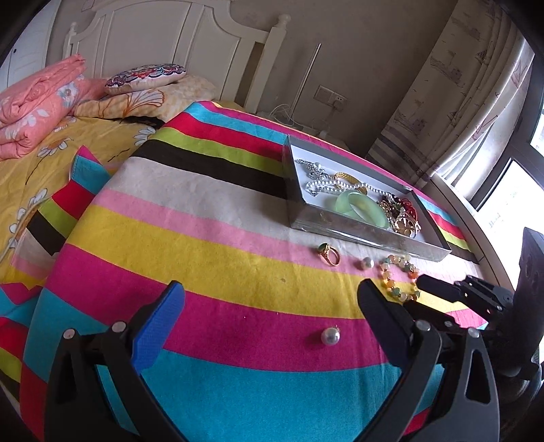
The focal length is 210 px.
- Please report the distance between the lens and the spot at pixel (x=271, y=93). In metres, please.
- 0.929 metres
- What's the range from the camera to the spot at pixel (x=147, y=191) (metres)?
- 0.171 metres
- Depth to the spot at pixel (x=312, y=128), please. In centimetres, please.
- 102.9 centimetres
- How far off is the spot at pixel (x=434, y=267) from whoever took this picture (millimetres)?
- 253 millimetres
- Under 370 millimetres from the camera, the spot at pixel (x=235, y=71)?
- No
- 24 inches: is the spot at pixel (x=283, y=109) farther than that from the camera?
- Yes
